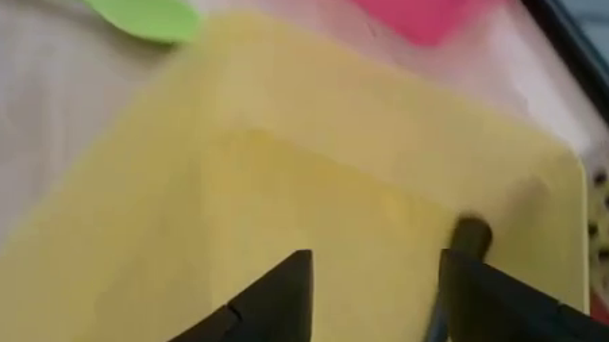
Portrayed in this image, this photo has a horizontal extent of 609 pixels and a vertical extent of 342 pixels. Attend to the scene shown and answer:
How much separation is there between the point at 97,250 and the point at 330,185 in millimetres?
119

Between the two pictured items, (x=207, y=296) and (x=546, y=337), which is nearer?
(x=546, y=337)

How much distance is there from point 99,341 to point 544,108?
0.326 m

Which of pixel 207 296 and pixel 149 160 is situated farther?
pixel 149 160

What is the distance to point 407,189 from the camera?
0.834 feet

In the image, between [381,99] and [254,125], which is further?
[254,125]

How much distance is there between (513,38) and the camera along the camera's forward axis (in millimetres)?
372

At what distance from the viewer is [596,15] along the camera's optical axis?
6.718ft

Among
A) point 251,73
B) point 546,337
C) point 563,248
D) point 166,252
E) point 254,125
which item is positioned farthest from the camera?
point 254,125

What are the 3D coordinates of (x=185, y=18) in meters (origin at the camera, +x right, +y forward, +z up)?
(-0.074, 0.285, 0.096)

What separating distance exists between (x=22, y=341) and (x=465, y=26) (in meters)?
0.361

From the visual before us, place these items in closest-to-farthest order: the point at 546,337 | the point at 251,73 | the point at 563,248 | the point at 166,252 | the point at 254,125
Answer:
the point at 546,337, the point at 563,248, the point at 166,252, the point at 251,73, the point at 254,125

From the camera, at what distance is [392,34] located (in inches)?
13.40

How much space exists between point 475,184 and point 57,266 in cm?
21.0

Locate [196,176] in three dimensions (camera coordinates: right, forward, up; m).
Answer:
(-0.056, 0.233, -0.003)

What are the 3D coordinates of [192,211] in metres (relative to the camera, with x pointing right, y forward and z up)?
(-0.055, 0.221, -0.020)

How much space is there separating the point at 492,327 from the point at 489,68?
0.309 metres

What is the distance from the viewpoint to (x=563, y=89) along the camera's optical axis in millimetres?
343

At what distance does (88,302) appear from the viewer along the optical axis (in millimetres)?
189

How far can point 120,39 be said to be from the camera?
28.2 cm

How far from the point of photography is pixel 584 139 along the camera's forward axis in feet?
1.021

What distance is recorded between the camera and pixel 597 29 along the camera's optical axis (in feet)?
6.519

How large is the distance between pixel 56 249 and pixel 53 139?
0.205ft
